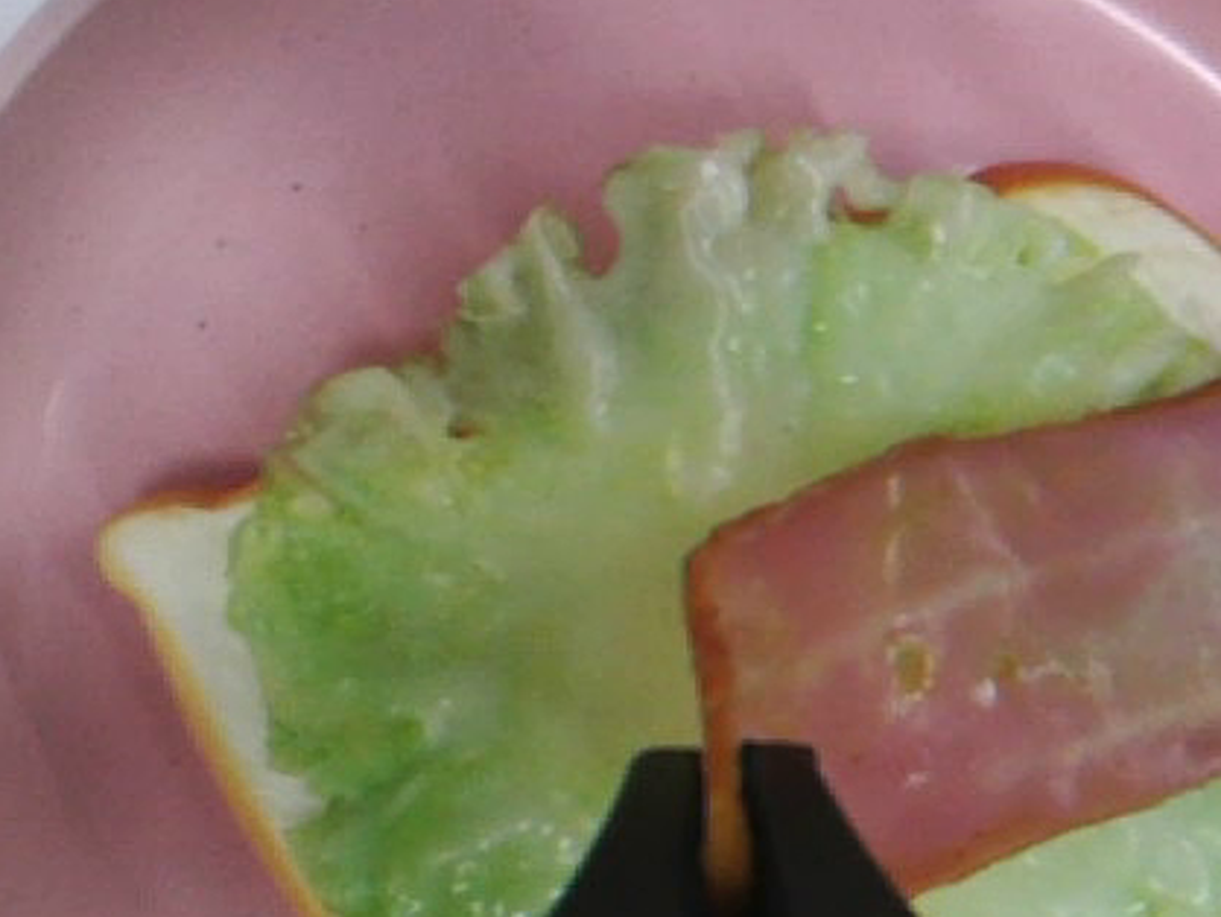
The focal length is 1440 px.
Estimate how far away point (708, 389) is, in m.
0.15
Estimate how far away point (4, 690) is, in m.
0.15
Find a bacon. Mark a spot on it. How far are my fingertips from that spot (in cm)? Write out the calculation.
Where the fingertips would meet: at (712, 852), depth ~ 12.1 cm
Bacon: at (1032, 632), depth ~ 14.6 cm
Forward = object depth - fingertip depth = 14.6 - 12.1 = 2.5 cm
Right of the fingertips ~ 3.2 cm
Down from the fingertips ~ -1.6 cm
Straight-line distance = sqrt(forward**2 + right**2 + down**2) = sqrt(2.5**2 + 3.2**2 + (-1.6)**2) = 4.4 cm
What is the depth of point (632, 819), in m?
0.10
